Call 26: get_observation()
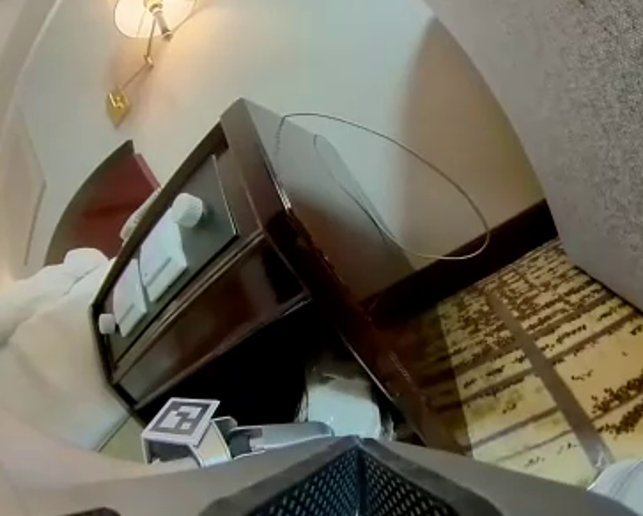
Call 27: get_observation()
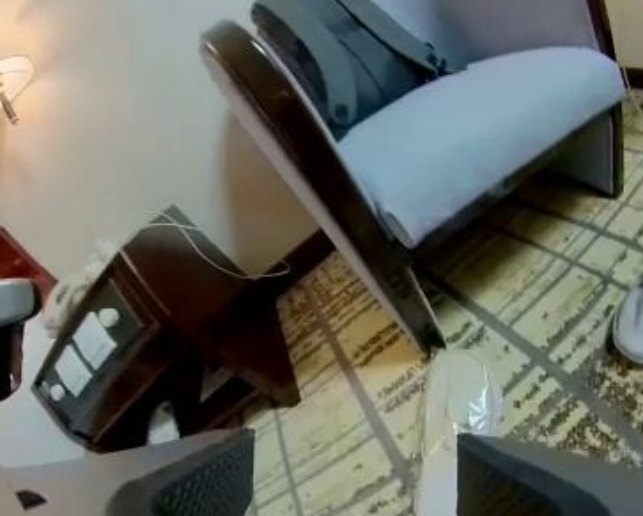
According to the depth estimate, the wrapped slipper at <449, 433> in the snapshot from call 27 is 31.0 centimeters from the camera.
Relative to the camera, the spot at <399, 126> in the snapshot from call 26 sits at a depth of 64.1 centimeters.
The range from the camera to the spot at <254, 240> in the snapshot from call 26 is 23.9 centimeters.
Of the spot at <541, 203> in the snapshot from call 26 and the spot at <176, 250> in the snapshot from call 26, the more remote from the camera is the spot at <541, 203> in the snapshot from call 26.
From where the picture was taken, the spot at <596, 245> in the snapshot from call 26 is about 30.5 centimeters away.
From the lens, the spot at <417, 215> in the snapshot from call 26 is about 68.4 centimeters away.
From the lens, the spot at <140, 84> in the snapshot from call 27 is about 69.6 centimeters away.
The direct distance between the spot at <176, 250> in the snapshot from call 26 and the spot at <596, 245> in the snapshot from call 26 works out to 59.8 centimeters.
